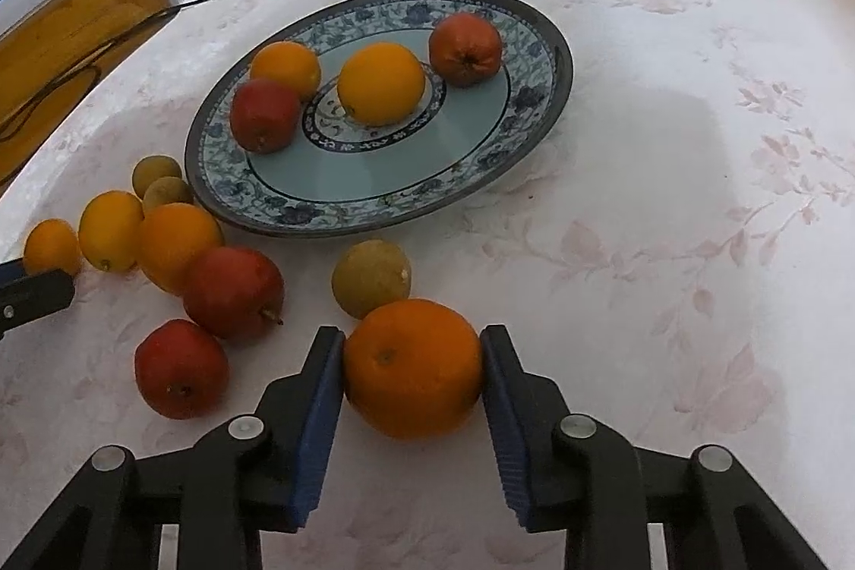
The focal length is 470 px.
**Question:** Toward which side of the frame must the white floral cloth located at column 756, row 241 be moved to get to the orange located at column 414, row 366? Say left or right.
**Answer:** left

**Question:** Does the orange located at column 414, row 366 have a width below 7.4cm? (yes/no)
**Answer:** Yes

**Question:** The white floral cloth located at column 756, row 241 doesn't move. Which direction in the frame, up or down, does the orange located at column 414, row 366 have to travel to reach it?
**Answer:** up

